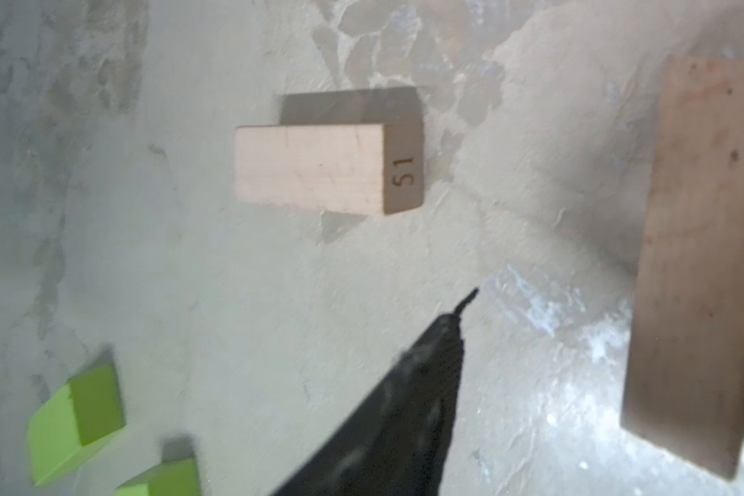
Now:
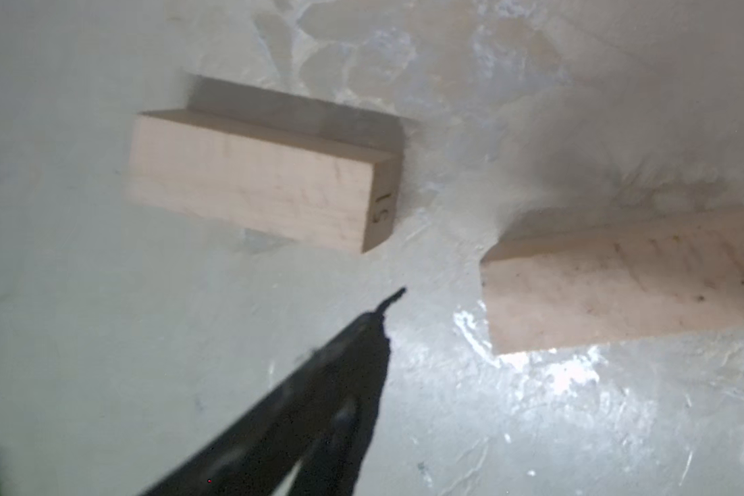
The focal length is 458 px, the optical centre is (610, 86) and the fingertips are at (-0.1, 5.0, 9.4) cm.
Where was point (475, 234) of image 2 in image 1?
[490, 188]
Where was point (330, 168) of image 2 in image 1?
[353, 137]
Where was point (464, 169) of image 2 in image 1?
[473, 123]
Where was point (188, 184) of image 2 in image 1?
[267, 177]
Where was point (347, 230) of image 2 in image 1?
[370, 194]
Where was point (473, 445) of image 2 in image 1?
[521, 429]
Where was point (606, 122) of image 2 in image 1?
[594, 33]
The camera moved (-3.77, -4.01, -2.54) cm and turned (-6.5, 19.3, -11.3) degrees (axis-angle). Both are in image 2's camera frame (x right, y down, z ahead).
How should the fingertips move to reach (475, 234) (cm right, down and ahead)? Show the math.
Match in image 1: (490, 188)
Lens distortion: small
Without the rotation = (490, 188) rotated by (6.5, -19.3, 11.3) degrees = (290, 101)
Shift in x = 290 - 475 = -185 px
Pixels from centre = 290 - 610 = -320 px
Depth = (focal length * move right - pixels from centre * move ahead) / shift = (458 * (-3.77) - (-320) * (-2.54)) / (-185) = (-1726.66 - 812.8) / (-185) = -2539.46 / (-185) = 13.7 cm
Right of the camera ~ -4.0 cm
Down from the camera ~ 4.1 cm
From the fingertips = (right, down, depth) - fingertips = (-4.0, 4.1, 13.7) - (-0.1, 5.0, 9.4) = (-3.9, -0.9, 4.3) cm
Would the fingertips close on that exact spot? no
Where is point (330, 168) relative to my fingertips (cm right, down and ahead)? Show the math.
Match in image 1: (353, 137)
Lens distortion: small
Without the rotation = (353, 137) rotated by (6.5, -19.3, 11.3) degrees = (90, 6)
Shift in x = 90 - 330 = -240 px
Pixels from centre = 90 - 610 = -520 px
Depth = (focal length * move right - pixels from centre * move ahead) / shift = (458 * (-3.77) - (-520) * (-2.54)) / (-240) = (-1726.66 - 1320.8) / (-240) = -3047.46 / (-240) = 12.7 cm
Right of the camera ~ -7.8 cm
Down from the camera ~ 2.1 cm
From the fingertips = (right, down, depth) - fingertips = (-7.8, 2.1, 12.7) - (-0.1, 5.0, 9.4) = (-7.7, -2.9, 3.3) cm
Would the fingertips close on that exact spot? no
